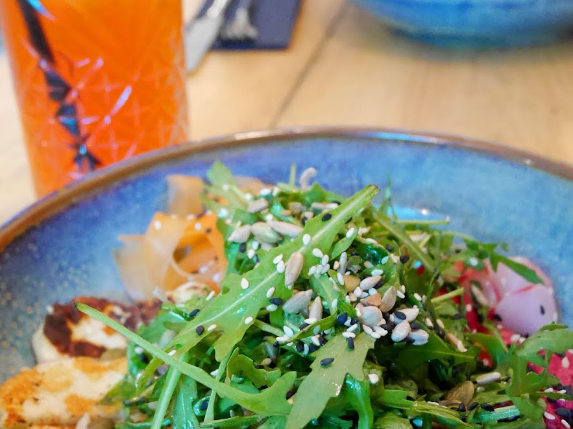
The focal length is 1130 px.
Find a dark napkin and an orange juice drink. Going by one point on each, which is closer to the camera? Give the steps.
Dark napkin: pixel (264, 18), depth ≈ 68.5 cm
Orange juice drink: pixel (86, 9), depth ≈ 44.5 cm
Comparison: 44.5 < 68.5
Answer: orange juice drink
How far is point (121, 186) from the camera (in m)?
0.41
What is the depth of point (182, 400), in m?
0.33
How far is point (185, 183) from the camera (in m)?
0.41
